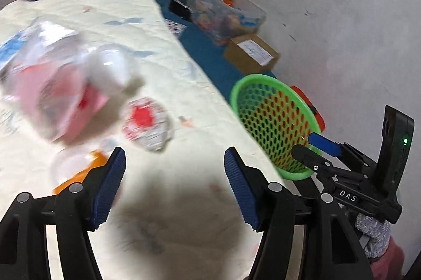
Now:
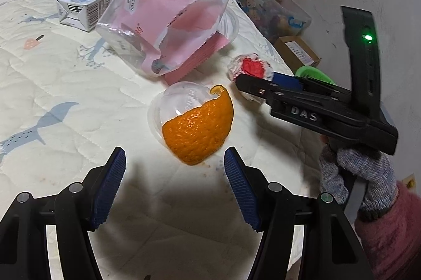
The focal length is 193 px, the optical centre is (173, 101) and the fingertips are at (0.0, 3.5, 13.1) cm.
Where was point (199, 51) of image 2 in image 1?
[78, 114]
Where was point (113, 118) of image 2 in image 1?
[26, 181]
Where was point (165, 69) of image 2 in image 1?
[57, 133]
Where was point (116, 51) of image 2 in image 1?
[24, 115]
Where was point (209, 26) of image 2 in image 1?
[76, 91]
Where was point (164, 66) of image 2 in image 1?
[57, 130]
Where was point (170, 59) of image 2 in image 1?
[59, 123]
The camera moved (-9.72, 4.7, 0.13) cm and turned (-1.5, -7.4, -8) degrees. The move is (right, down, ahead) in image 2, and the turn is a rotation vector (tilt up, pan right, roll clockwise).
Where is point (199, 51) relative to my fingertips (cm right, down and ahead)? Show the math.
Same point in image 1: (78, 114)
Lens distortion: too large to triangulate
Depth ≈ 19.4 cm
Right of the camera ≈ 2.7 cm
Down from the camera ≈ -5.2 cm
Offset = (right, down, depth) - fingertips = (2.7, -5.2, 19.4) - (0.0, 3.5, 13.1) = (2.7, -8.7, 6.3) cm
Between the fingers? no
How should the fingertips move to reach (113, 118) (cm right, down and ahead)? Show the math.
Same point in image 1: (26, 181)
Lens distortion: too large to triangulate
Depth ≈ 17.4 cm
Right of the camera ≈ -5.6 cm
Down from the camera ≈ 1.5 cm
Offset = (right, down, depth) - fingertips = (-5.6, 1.5, 17.4) - (0.0, 3.5, 13.1) = (-5.6, -2.0, 4.3) cm
Between the fingers? no
